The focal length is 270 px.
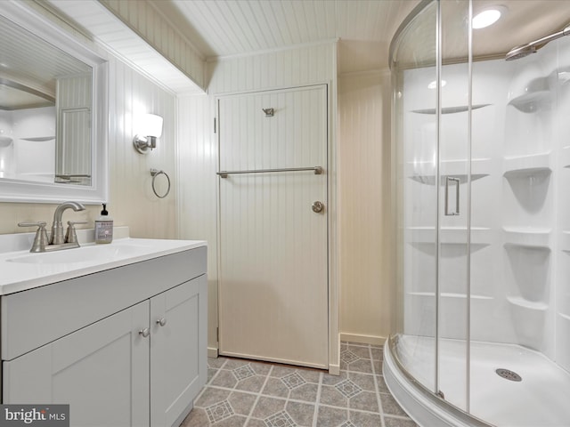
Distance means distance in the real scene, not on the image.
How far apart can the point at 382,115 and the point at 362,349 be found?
6.06 ft

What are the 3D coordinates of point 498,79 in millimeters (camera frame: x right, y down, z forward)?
(1279, -804, 1634)

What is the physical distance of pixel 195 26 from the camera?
64.7 inches

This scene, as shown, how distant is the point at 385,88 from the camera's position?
2162 millimetres

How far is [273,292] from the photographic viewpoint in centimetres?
190

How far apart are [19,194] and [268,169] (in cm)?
125

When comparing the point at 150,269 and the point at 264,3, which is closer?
the point at 150,269

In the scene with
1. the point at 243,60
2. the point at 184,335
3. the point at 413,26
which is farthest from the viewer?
the point at 243,60

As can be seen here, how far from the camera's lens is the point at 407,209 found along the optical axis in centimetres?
170

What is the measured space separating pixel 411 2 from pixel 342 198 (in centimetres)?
130

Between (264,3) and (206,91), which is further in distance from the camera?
(206,91)

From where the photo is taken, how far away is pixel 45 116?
118 cm

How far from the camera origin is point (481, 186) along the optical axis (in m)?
1.73

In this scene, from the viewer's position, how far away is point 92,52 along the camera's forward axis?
4.47ft

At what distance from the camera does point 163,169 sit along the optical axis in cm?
193

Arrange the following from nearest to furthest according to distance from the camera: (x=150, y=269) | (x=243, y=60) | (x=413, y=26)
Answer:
(x=150, y=269) → (x=413, y=26) → (x=243, y=60)

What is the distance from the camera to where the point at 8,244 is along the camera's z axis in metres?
1.06

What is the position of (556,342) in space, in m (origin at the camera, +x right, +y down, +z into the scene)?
(1.58, 0.76, 1.59)

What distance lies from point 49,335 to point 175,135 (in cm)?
165

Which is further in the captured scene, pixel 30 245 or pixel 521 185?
pixel 521 185

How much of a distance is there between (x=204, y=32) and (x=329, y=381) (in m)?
2.32

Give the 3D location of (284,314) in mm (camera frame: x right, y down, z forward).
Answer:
(-3, 700, 1886)

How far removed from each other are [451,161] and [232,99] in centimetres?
146
